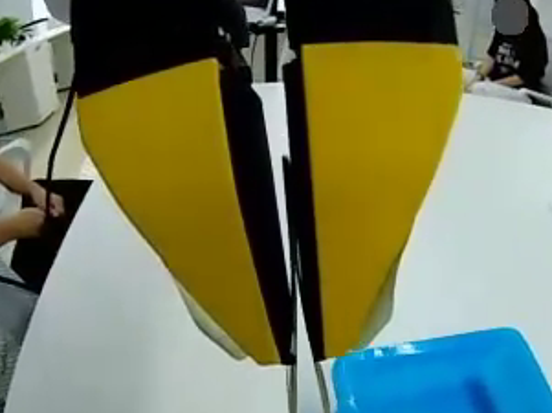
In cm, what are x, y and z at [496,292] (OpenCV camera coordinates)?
(18.9, 6.9, 29.1)

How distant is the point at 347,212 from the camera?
5.2 cm

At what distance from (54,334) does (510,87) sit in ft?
7.328

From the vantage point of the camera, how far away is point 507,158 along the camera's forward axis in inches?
20.28

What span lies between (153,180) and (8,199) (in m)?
0.933

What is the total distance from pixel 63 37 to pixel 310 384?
4293mm

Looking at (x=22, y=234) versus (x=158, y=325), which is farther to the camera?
(x=22, y=234)

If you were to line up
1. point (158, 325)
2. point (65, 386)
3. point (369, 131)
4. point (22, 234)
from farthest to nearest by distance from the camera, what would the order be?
point (22, 234) > point (158, 325) > point (65, 386) > point (369, 131)

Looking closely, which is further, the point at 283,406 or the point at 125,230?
the point at 125,230

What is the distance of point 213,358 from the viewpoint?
246mm

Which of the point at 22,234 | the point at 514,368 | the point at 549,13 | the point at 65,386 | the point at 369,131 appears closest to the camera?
the point at 369,131

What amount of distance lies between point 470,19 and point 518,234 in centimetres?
415.8

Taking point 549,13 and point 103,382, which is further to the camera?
point 549,13

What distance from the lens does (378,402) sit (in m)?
0.207

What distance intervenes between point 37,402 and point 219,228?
259 millimetres

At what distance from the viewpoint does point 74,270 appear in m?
0.322

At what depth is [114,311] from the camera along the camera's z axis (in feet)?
0.925

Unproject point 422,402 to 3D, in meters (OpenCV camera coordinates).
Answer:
(0.091, 0.121, 0.208)

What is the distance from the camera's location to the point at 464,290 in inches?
11.54

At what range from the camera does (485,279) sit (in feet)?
0.995

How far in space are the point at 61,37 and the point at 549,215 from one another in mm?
4299

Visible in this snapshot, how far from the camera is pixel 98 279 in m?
0.312

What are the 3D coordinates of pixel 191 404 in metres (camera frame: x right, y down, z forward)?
(-0.056, 0.121, 0.217)
